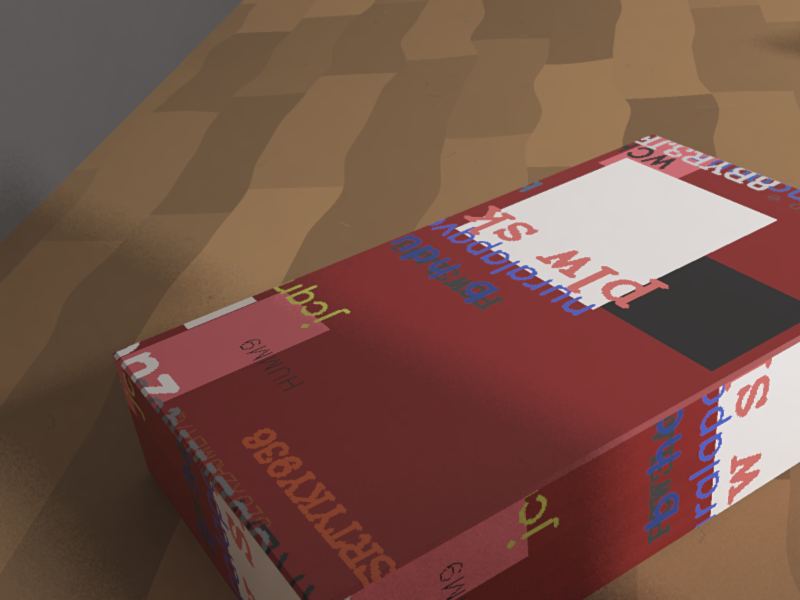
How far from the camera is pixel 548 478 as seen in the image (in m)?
0.176

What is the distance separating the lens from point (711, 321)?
21.1 cm

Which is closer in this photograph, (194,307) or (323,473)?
(323,473)

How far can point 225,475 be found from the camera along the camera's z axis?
18.6 cm

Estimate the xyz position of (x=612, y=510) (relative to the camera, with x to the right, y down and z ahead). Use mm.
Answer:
(39, 39, 190)

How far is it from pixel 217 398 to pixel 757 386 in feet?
0.350

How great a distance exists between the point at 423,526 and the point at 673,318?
76mm

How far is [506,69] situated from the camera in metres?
0.453

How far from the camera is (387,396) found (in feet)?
0.659

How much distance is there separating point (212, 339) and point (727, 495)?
114 millimetres

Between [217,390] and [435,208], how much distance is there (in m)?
0.153

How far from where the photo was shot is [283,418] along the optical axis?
198mm

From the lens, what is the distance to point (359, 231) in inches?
13.28

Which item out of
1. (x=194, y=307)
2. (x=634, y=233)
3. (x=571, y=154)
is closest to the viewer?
(x=634, y=233)

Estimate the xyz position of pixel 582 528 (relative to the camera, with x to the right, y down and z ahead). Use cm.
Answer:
(3.3, 4.2, 18.7)

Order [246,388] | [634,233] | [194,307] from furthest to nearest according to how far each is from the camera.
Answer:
[194,307], [634,233], [246,388]

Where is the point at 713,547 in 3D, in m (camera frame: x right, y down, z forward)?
(0.063, 0.050, 0.206)

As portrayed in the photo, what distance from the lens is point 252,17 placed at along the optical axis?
56.6 cm

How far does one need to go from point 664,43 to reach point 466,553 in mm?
345

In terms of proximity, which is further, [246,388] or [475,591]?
[246,388]

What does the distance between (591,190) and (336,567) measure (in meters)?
0.138

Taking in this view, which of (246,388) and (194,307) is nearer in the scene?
(246,388)

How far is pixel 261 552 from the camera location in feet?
0.563
